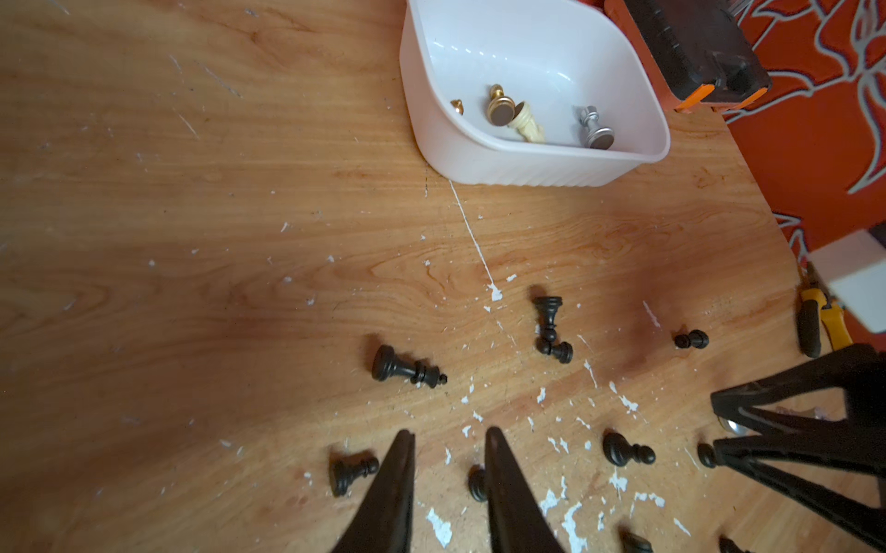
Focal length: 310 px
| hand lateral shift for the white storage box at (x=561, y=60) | Right 12.3 cm. |
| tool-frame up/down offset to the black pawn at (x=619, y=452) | Down 12.7 cm. |
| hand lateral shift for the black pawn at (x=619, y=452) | Right 12.5 cm. |
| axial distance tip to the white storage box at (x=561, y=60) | 33.5 cm. |
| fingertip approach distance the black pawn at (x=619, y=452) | 8.2 cm. |
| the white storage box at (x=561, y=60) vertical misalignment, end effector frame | Up 12.4 cm. |
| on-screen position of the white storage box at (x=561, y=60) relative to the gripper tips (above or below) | Above. |
